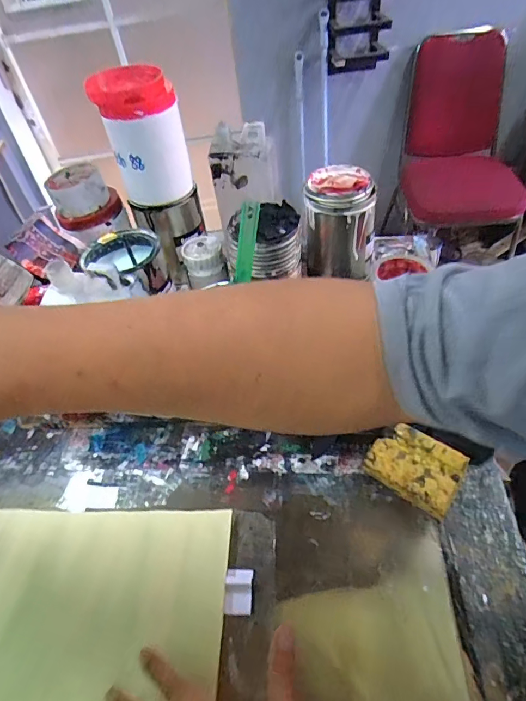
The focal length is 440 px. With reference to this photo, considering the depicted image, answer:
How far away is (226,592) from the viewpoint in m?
0.43

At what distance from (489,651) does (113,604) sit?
353mm

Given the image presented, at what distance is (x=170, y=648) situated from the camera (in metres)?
0.40

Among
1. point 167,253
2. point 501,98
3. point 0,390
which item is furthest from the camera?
point 501,98

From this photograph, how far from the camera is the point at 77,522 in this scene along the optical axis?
1.631 feet

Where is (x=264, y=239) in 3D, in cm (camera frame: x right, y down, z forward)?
(0.2, -14.9, 58.5)

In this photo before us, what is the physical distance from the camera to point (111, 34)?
5.280 ft

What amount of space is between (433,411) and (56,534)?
0.44 meters

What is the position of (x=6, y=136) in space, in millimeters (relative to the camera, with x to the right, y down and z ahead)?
(-1038, -866, 1764)

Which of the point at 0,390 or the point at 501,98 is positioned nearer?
the point at 0,390

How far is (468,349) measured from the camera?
227mm

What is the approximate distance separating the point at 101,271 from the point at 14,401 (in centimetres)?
26.8

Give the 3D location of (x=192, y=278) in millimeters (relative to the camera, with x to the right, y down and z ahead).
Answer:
(-106, -107, 652)

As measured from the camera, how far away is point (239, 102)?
76.30 inches

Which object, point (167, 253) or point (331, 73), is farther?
point (331, 73)

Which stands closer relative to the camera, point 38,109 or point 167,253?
point 167,253

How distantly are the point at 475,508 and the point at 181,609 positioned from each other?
321 millimetres

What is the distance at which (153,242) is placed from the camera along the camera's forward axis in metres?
0.62

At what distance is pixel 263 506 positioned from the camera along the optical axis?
494mm

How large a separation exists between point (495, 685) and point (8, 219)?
82.89 inches

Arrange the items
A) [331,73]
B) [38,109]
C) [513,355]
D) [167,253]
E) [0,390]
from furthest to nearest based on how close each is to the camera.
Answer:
[38,109], [331,73], [167,253], [513,355], [0,390]

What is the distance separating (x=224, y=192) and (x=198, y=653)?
60.0 cm

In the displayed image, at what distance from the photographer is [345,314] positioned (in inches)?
9.85
